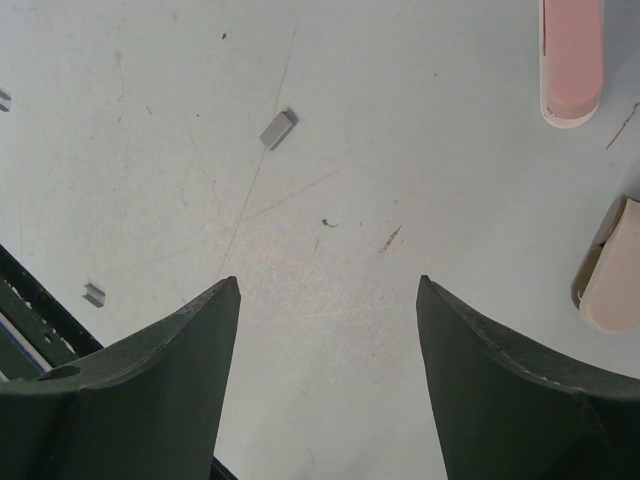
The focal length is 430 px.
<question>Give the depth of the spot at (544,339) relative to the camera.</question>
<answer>9.8 inches</answer>
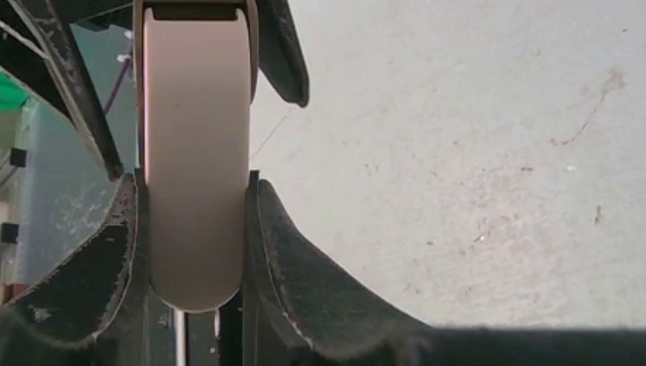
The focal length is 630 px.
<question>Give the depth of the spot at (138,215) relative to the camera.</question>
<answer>4.3 inches</answer>
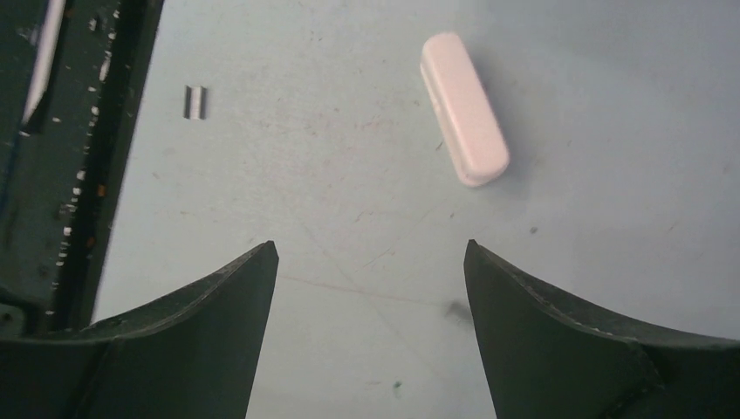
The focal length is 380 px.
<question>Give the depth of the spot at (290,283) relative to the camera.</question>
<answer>11.5 inches</answer>
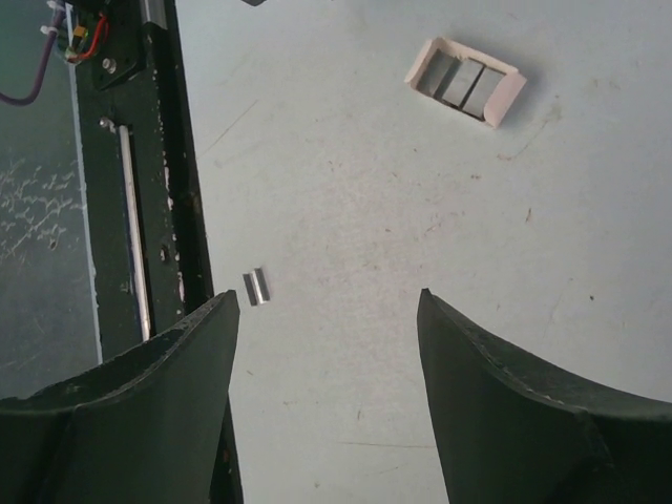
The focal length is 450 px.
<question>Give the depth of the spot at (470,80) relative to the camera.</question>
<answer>10.3 inches</answer>
